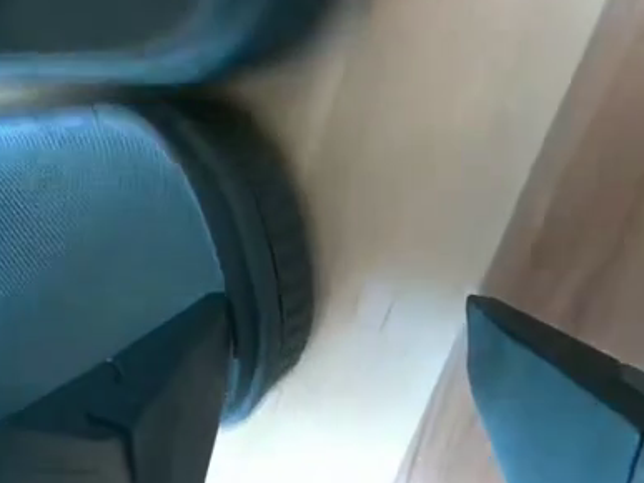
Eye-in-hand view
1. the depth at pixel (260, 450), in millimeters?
160 millimeters
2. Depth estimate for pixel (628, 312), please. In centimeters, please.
10.7 centimeters
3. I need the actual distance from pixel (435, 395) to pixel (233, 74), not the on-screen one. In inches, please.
3.5 inches
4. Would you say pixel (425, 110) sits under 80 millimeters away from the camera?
no
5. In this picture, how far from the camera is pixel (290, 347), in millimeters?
135 millimeters
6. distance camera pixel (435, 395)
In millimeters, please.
130 millimeters
